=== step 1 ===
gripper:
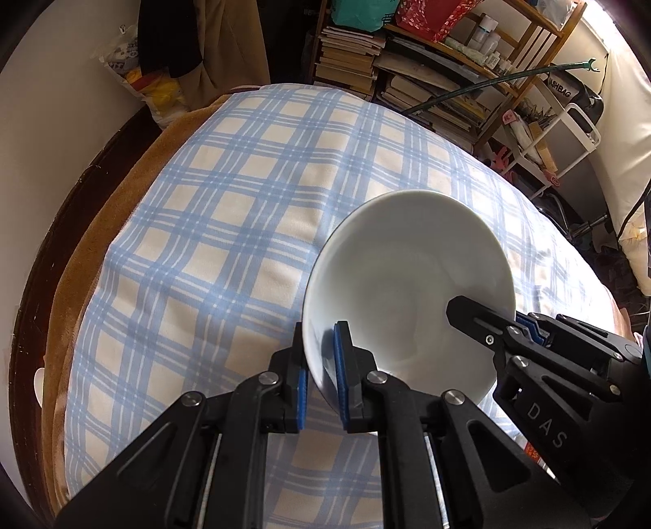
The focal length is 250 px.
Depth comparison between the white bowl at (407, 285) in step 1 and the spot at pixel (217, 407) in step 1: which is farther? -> white bowl at (407, 285) in step 1
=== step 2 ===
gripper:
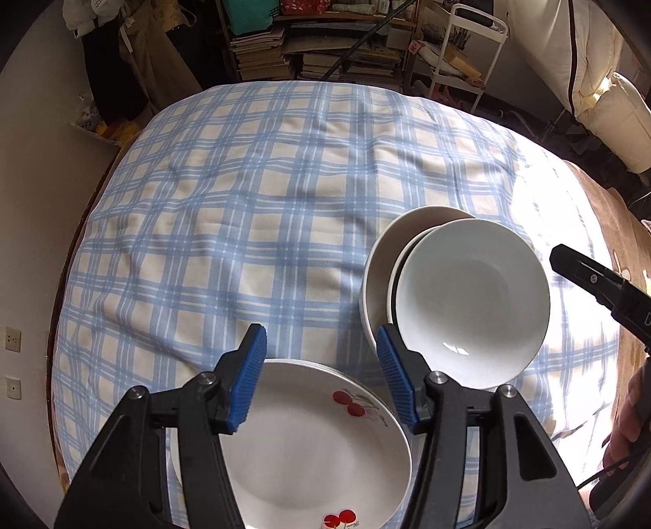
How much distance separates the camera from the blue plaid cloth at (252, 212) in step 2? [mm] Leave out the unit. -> 229
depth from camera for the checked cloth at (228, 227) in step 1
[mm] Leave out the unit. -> 181
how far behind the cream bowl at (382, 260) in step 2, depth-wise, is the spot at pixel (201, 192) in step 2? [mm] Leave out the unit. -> 80
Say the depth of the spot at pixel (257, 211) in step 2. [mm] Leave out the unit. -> 230
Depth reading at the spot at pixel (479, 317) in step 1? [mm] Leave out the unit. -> 112
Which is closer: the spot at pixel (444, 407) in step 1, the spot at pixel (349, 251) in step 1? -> spot at pixel (444, 407) in step 1
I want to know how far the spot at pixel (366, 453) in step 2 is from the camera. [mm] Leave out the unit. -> 154
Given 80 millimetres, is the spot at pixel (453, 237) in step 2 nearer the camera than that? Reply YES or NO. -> NO
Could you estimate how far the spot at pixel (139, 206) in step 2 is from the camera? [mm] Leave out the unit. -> 242
